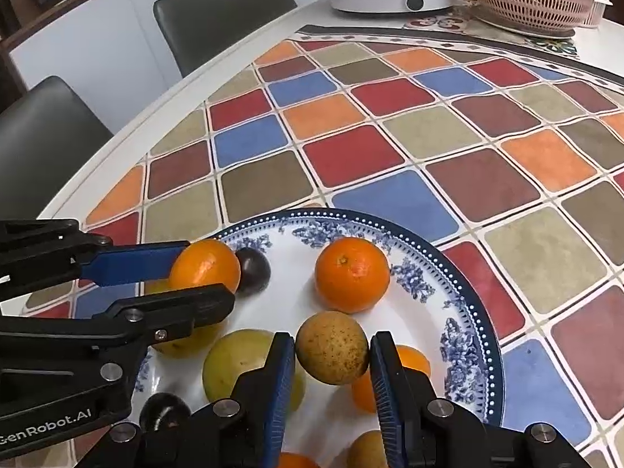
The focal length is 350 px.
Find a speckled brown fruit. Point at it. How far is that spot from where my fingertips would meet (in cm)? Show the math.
Where the fingertips would meet: at (334, 345), depth ≈ 12.9 cm
Speckled brown fruit: at (331, 343), depth ≈ 11.1 cm
Ahead = object depth − fingertip depth = 11.1 − 12.9 = -1.8 cm
Right of the fingertips ≈ -0.1 cm
Down from the fingertips ≈ -0.6 cm
Straight-line distance = √(ahead² + right² + down²) = √((-1.8)² + (-0.1)² + (-0.6)²) = 1.9 cm
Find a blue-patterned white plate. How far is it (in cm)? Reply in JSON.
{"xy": [432, 309], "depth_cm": 17.6}
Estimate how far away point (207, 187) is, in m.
0.284
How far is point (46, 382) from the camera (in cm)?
6.7
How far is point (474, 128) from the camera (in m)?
0.279
